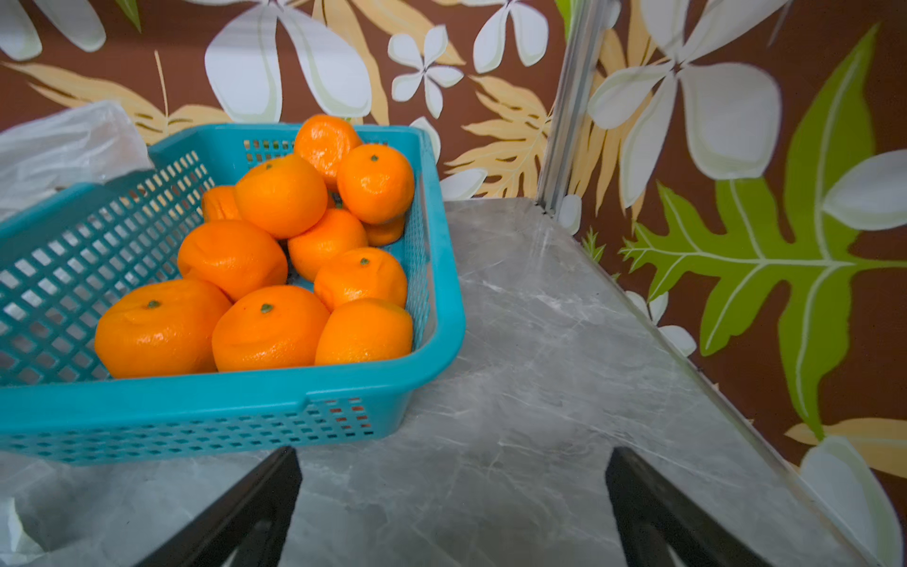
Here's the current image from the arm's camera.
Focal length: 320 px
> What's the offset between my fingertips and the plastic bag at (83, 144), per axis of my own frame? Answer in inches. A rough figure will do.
left by 10, then up by 3, then forward by 7
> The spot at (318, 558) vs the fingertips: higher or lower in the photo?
lower
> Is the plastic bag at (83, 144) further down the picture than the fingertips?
no
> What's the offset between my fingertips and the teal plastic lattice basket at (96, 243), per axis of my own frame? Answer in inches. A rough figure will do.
left by 10, then up by 0, then forward by 6
